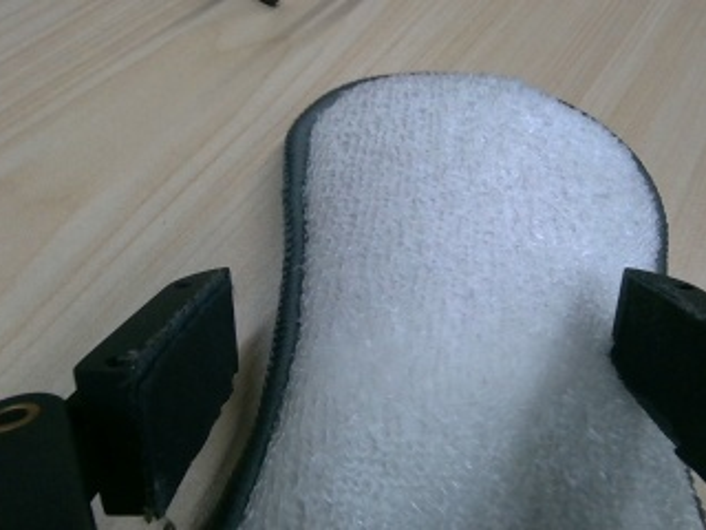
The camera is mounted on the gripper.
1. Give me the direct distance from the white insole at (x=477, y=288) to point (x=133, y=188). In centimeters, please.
9.1
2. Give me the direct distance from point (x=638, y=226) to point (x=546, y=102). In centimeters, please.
4.7
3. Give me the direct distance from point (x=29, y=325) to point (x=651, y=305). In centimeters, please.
12.8
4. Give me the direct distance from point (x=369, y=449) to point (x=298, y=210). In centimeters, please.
5.2
